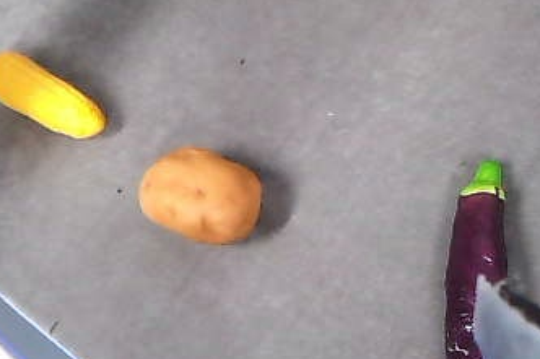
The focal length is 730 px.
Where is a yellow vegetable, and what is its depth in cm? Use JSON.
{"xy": [44, 93], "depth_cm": 59.1}
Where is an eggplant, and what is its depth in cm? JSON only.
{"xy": [462, 337], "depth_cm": 40.0}
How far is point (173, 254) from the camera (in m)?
0.53
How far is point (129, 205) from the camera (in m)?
0.56
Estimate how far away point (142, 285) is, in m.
0.53
